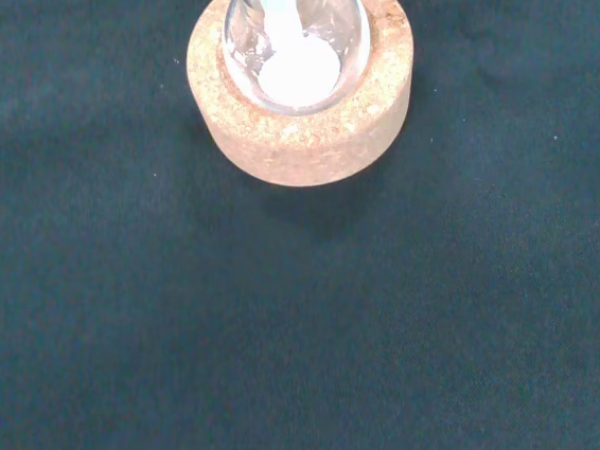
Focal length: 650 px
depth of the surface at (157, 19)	27.4cm.
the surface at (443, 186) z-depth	23.1cm.
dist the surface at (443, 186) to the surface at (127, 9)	15.5cm.
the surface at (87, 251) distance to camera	23.5cm.
